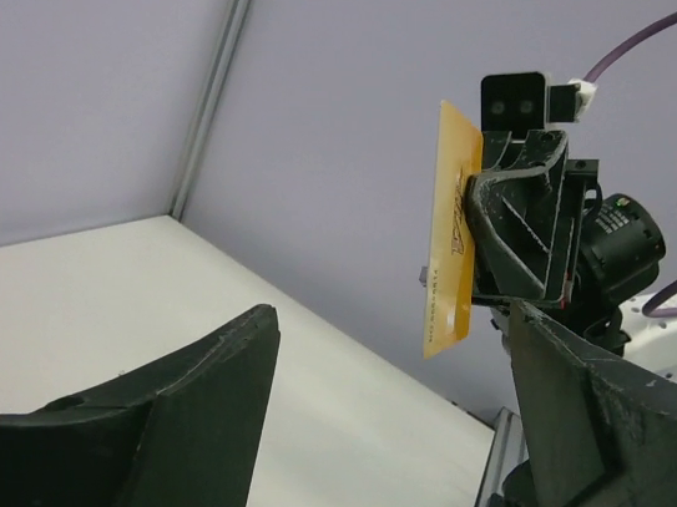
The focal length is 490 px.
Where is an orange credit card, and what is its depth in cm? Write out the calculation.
Pixel: (460, 143)
Endpoints: (445, 349), (461, 114)
Apparent size = sqrt((461 - 445)^2 + (349 - 114)^2) = 236 px
Physical size ≈ 8.8 cm
Depth = focal length * physical size / apparent size = 490 * 8.8 / 236 = 18.3 cm
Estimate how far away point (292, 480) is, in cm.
53.2
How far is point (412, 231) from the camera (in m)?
0.829
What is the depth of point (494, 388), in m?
0.840
